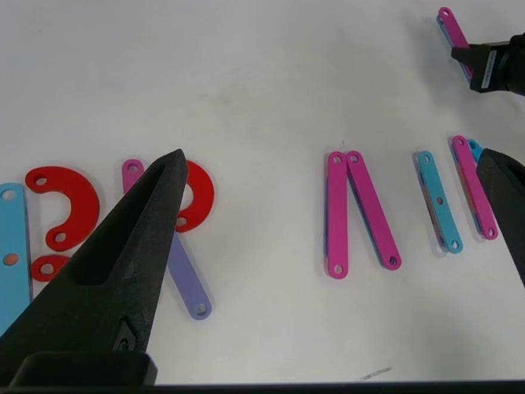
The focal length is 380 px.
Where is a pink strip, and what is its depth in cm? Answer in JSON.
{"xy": [374, 215], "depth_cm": 39.0}
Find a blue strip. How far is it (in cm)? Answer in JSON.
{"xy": [10, 212], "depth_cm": 28.9}
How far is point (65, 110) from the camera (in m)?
0.34
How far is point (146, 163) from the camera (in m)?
0.34
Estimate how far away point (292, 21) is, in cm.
45.7
